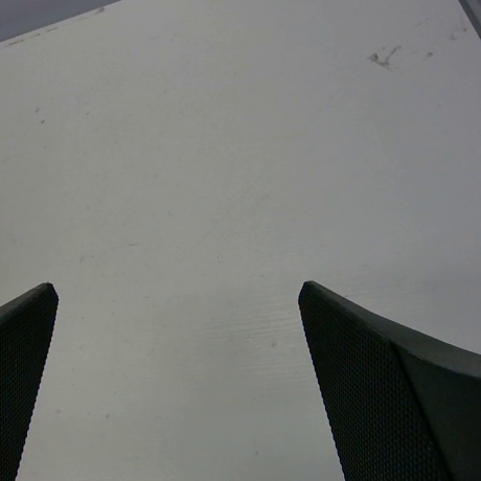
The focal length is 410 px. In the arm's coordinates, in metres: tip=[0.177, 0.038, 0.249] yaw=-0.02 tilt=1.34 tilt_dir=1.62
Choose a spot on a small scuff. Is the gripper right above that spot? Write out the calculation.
Small scuff: at (383, 55)
Where the gripper would land: (263, 373)
Offset right in the image ≈ 0.163 m
Offset up in the image ≈ 0.332 m
Image right, in the arm's axes = (cos(yaw), sin(yaw)) = (cos(-0.02), sin(-0.02)) = (1.000, -0.020)
Image up, in the arm's axes = (-sin(yaw), cos(yaw)) = (0.020, 1.000)
Move = offset right × image right + offset up × image up = 0.163 × (1.000, -0.020) + 0.332 × (0.020, 1.000) = (0.170, 0.329) m
Target = tip + move = (0.177, 0.038) + (0.170, 0.329) = (0.347, 0.367) m
Length of the move = √(0.170² + 0.329²) = 0.370 m
Lined up (within 0.02 m)? 0.370 ≥ 0.02, so no
